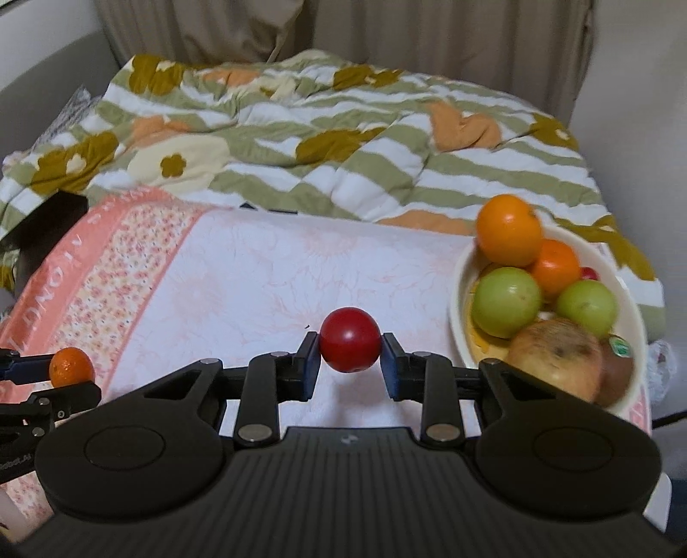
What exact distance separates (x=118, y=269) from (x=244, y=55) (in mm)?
1207

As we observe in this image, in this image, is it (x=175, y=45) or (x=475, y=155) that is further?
(x=175, y=45)

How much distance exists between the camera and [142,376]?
8.27 inches

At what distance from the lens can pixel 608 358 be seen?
17.2 cm

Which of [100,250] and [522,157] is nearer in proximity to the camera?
[100,250]

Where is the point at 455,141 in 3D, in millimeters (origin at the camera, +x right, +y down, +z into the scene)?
(262, -301, 712)

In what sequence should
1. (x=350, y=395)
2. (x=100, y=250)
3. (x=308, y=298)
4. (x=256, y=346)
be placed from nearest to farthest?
(x=350, y=395)
(x=256, y=346)
(x=308, y=298)
(x=100, y=250)

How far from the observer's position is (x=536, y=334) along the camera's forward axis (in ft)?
0.57

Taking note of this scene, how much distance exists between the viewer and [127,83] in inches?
30.73

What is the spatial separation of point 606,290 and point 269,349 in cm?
26.3

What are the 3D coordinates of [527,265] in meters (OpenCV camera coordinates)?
(0.138, 0.001, 0.218)

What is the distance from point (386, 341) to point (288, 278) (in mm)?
157

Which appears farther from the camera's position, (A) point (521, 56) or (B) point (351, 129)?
(A) point (521, 56)

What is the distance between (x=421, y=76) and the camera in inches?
39.12

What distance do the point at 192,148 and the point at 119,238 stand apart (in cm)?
44.9

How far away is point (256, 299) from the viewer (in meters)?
0.26

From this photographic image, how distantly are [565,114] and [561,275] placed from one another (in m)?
1.20

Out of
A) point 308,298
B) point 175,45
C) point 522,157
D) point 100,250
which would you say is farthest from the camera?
point 175,45

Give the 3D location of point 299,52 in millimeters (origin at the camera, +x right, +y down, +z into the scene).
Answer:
(-200, -884, 1116)

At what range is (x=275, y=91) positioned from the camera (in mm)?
882

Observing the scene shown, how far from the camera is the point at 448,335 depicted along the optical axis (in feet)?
0.78

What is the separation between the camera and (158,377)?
0.694 ft

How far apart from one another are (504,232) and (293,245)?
18.1 cm
